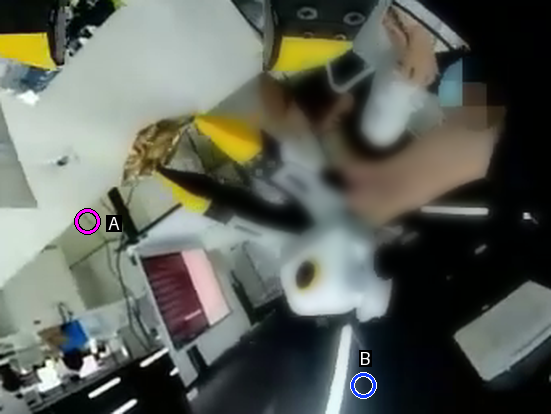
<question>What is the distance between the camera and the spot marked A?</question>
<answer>2634 mm</answer>
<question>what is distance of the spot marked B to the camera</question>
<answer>3062 mm</answer>
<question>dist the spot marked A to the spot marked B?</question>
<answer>3135 mm</answer>
